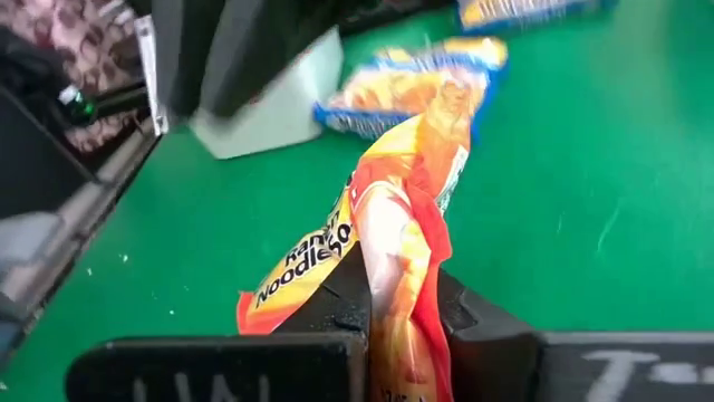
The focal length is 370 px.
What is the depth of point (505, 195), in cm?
21.5
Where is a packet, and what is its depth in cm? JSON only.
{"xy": [387, 94], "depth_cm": 27.0}
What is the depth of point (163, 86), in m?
0.098
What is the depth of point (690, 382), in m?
0.037
